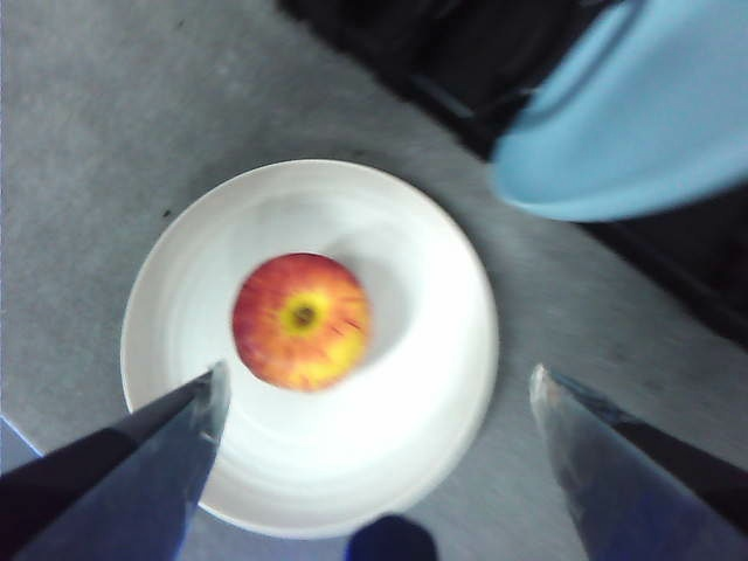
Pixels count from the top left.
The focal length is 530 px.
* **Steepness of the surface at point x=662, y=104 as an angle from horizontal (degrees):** 56
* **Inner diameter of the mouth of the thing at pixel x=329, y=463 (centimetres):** 19.0
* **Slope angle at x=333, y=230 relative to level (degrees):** 6
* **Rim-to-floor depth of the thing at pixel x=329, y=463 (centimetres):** 2.2
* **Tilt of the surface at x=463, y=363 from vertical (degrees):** 60
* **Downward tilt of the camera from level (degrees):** 81
